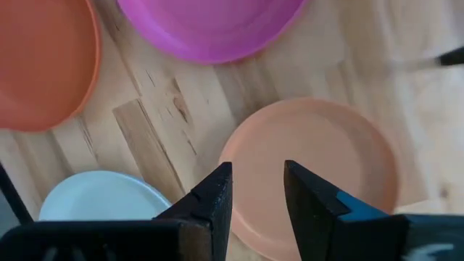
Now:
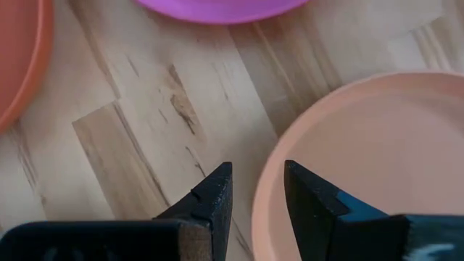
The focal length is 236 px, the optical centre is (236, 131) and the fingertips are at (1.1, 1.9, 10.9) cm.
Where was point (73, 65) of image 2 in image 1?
[110, 71]
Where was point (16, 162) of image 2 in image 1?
[78, 130]
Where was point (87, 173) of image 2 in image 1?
[122, 141]
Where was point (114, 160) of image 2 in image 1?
[139, 135]
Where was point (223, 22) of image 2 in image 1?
[209, 63]
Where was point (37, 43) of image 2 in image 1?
[96, 61]
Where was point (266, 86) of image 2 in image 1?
[232, 96]
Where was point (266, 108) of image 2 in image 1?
[231, 109]
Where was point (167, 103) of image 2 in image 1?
[170, 102]
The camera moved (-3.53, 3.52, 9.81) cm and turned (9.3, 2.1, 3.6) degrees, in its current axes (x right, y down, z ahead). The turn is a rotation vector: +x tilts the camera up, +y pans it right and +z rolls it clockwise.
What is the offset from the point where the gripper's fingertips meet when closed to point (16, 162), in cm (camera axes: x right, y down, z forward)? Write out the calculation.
In image 1: (78, 130)
Lens distortion: small
With the camera's turn undone = (78, 130) rotated by (-9.3, -2.1, -3.6) degrees = (64, 180)
Parallax in x = 64 - 16 = 48 px
Pixels from centre = 64 - 236 = -172 px
Depth = (focal length * move right - pixels from centre * move ahead) / parallax = (236 * (-3.53) - (-172) * 9.81) / 48 = (-833.08 - (-1687.32)) / 48 = 854.24 / 48 = 17.8 cm
Right of the camera ≈ -16.8 cm
Down from the camera ≈ 2.4 cm
From the fingertips = (right, down, depth) - fingertips = (-16.8, 2.4, 17.8) - (1.1, 1.9, 10.9) = (-17.9, 0.5, 6.9) cm
Between the fingers? no
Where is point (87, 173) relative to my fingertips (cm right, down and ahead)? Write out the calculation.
In image 1: (122, 141)
Lens distortion: small
With the camera's turn undone = (122, 141) rotated by (-9.3, -2.1, -3.6) degrees = (110, 188)
Parallax in x = 110 - 87 = 23 px
Pixels from centre = 110 - 236 = -126 px
Depth = (focal length * move right - pixels from centre * move ahead) / parallax = (236 * (-3.53) - (-126) * 9.81) / 23 = (-833.08 - (-1236.06)) / 23 = 402.98 / 23 = 17.5 cm
Right of the camera = (x - centre x) * depth / focal length = (87 - 236) * 17.5 / 236 = -11.0 cm
Down from the camera = (y - centre y) * depth / focal length = (173 - 131) * 17.5 / 236 = 3.1 cm
From the fingertips = (right, down, depth) - fingertips = (-11.0, 3.1, 17.5) - (1.1, 1.9, 10.9) = (-12.1, 1.2, 6.6) cm
Between the fingers? no
